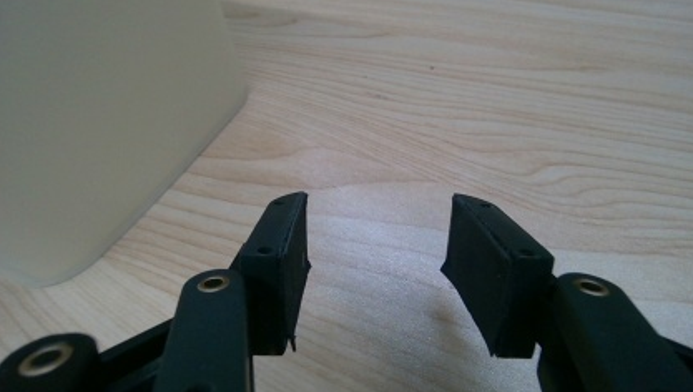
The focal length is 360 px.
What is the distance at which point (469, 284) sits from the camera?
0.288ft

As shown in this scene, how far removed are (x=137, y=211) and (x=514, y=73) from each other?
7.42 inches

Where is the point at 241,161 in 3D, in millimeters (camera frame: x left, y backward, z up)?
(49, -168, 16)

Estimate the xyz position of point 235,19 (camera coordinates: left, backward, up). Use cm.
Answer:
(7.7, -24.9, 12.2)

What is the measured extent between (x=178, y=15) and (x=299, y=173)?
80 mm

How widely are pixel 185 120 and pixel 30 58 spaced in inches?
2.34

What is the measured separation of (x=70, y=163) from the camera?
0.126 meters

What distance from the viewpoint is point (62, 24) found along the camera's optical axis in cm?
11.0

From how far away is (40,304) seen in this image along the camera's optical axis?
136mm

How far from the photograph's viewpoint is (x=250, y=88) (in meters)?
0.200

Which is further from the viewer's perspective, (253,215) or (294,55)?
(294,55)

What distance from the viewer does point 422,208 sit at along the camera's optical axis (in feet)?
0.462

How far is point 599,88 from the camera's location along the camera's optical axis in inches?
6.58

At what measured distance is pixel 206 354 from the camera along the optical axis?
5.2cm

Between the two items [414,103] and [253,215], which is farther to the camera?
[414,103]

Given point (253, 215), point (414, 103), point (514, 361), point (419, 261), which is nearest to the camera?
point (514, 361)

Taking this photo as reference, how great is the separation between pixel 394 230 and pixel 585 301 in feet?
0.258

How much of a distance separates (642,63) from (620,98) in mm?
30

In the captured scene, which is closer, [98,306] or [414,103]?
[98,306]

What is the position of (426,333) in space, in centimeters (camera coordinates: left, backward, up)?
(-2.5, -11.4, -4.3)

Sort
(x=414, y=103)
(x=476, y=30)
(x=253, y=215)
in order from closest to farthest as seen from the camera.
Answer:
(x=253, y=215), (x=414, y=103), (x=476, y=30)

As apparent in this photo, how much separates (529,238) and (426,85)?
0.414ft

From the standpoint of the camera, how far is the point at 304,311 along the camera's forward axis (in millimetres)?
122
